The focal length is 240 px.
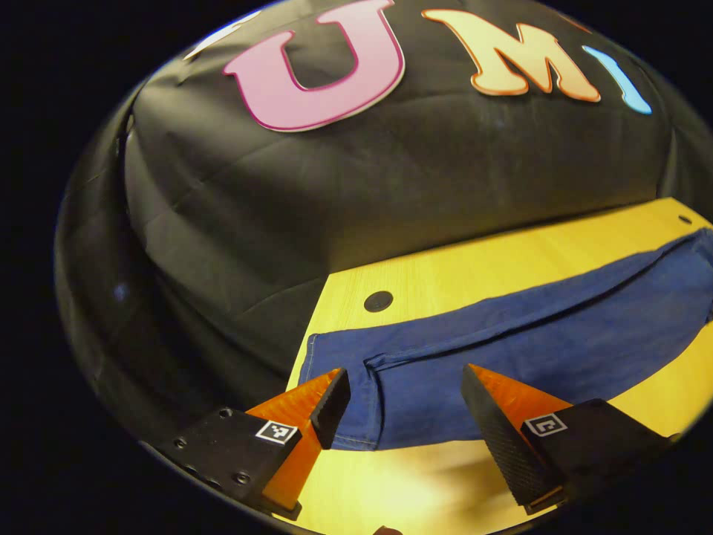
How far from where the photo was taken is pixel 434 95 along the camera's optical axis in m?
0.185

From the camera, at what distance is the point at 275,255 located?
1.185 ft

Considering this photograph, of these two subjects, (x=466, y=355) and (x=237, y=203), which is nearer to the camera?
(x=466, y=355)

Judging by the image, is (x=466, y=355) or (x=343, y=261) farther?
(x=343, y=261)

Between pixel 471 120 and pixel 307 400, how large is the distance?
31.4 cm

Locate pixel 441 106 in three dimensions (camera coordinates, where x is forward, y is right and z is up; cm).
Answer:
(19.2, 8.1, 20.3)

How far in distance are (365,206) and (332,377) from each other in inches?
9.03

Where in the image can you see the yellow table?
(477,267)

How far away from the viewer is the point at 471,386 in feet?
0.359

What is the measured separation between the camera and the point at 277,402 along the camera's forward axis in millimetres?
95

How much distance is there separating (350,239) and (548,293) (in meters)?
0.272

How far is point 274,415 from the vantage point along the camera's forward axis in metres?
0.082

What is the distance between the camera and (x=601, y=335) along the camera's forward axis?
0.129 m

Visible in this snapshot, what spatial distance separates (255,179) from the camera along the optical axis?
0.873ft

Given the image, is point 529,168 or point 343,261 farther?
point 343,261

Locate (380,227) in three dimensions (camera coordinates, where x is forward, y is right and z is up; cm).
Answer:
(31.2, 3.1, 6.2)

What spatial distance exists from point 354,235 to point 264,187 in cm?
14.6

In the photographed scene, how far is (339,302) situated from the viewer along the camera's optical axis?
1.189 feet
